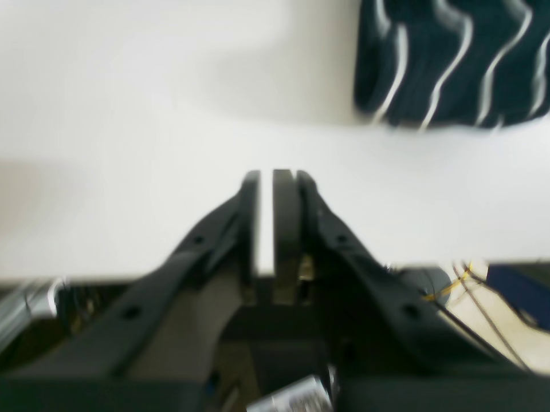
Pixel (x=421, y=178) closer than 27 centimeters to the lens?
=> Yes.
which one is more distant pixel (x=311, y=43) or pixel (x=512, y=294)
=> pixel (x=512, y=294)
Can you measure pixel (x=369, y=194) to pixel (x=84, y=213), in cm? Just the number.
=> 19
